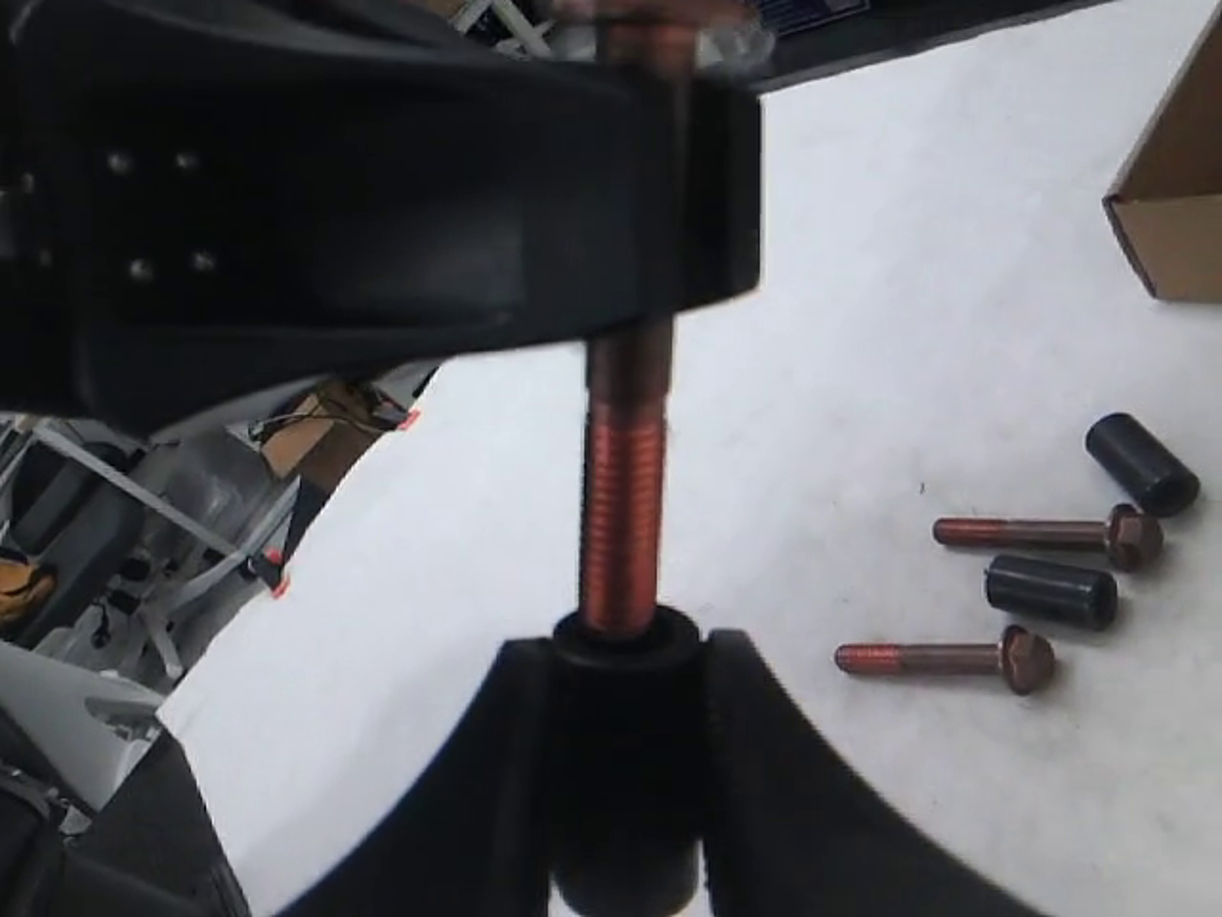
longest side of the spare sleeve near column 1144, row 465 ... 4 cm
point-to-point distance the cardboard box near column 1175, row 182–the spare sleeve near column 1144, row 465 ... 11 cm
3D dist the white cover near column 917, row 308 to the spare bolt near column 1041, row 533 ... 15 cm
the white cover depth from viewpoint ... 44 cm
